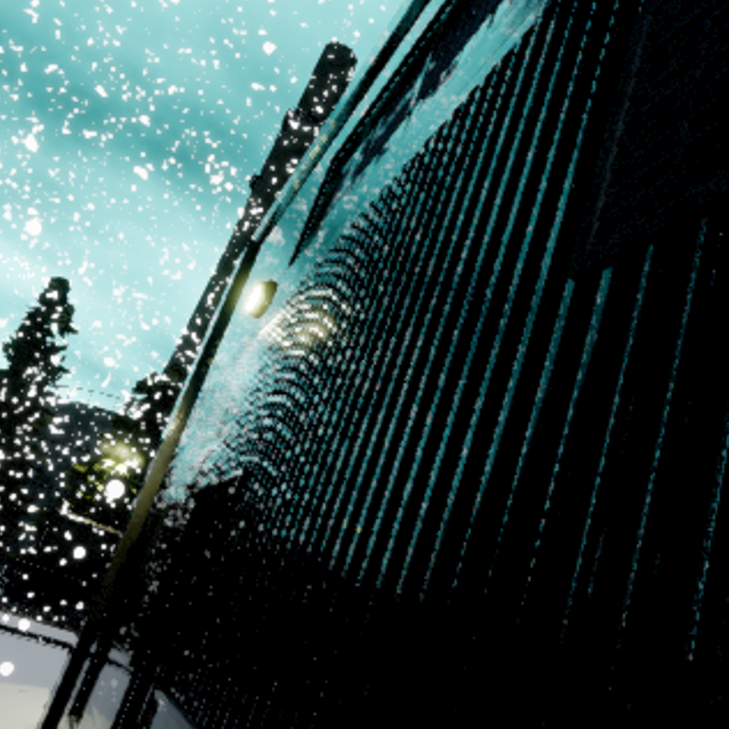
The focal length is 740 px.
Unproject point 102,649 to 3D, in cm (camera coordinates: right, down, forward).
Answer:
(-318, 349, 880)

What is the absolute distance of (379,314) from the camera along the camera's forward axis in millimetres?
3781

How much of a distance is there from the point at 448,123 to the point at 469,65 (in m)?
0.42

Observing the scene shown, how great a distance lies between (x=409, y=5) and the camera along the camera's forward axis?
6897 millimetres

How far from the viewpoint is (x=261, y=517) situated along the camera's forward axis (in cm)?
415

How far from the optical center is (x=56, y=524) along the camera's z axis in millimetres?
36929

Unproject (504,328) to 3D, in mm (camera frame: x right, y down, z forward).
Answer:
(452, -110, 2375)

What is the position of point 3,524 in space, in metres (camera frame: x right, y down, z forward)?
(-17.71, 7.94, 35.99)

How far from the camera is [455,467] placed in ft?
7.36

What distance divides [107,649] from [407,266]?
287 inches

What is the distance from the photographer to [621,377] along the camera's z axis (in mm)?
1691

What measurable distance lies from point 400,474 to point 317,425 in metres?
1.38

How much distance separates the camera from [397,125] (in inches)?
253

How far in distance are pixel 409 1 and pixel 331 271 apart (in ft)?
9.87

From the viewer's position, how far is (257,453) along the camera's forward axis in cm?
506

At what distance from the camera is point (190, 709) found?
12.3 ft

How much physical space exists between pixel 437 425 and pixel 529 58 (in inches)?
73.1
